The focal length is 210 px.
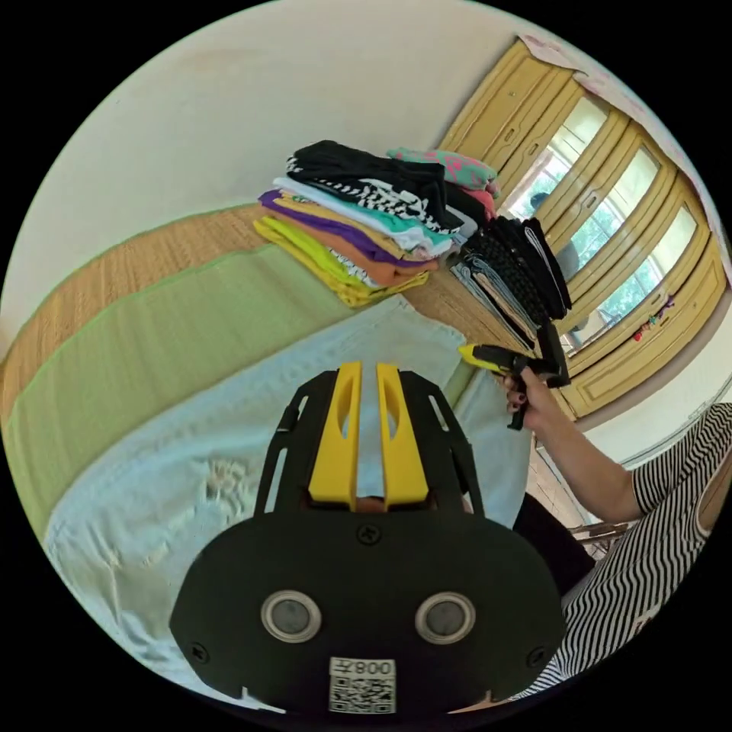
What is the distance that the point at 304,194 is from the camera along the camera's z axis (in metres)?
0.36

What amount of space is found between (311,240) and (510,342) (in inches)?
28.42

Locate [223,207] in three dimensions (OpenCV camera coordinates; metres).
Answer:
(-0.449, -0.504, 0.441)

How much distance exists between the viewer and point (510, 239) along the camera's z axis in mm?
587

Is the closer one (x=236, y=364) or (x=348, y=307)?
(x=236, y=364)

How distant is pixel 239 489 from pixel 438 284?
74.6cm

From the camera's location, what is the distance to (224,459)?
0.22 m

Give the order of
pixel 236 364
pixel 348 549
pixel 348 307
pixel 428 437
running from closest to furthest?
pixel 348 549 < pixel 428 437 < pixel 236 364 < pixel 348 307

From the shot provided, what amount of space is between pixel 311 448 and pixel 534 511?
0.53m

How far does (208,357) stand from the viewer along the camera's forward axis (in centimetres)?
26.5

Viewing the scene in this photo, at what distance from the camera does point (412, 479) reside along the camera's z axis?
0.07 m

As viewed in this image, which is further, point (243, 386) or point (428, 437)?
point (243, 386)

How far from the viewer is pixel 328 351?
1.183 feet

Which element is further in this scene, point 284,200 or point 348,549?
point 284,200

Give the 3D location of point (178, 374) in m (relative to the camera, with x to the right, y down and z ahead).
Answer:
(-0.275, 0.002, 0.233)

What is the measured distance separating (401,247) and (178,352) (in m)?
0.40

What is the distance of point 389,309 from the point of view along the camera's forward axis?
19.19 inches

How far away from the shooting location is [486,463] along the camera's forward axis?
0.37 metres

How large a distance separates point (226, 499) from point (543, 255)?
1.05 meters

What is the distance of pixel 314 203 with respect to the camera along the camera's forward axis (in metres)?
0.37

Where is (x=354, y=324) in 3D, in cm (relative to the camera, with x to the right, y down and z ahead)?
(-3.1, -9.6, 41.8)

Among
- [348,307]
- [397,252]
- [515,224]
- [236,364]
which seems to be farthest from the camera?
[515,224]

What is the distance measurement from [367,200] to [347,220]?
0.06 metres
